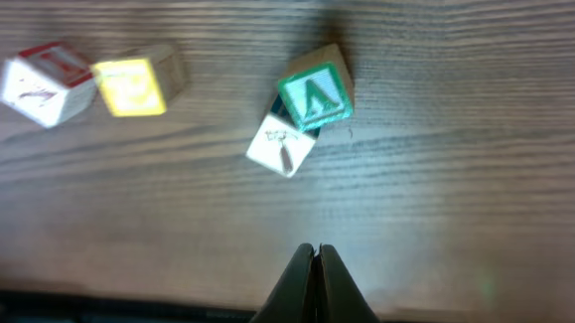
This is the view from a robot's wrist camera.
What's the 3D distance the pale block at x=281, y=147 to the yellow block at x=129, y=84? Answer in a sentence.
As the crow flies, the pale block at x=281, y=147 to the yellow block at x=129, y=84 is 3.3 inches.
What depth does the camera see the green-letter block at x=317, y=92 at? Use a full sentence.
The distance from the camera to the green-letter block at x=317, y=92 comes out to 5.7 inches.
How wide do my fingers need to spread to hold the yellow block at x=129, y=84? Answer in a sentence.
To fit around the yellow block at x=129, y=84, the fingers should spread 1.2 inches.
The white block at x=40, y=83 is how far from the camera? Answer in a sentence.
Relative to the camera, the white block at x=40, y=83 sits at a depth of 6.6 inches.
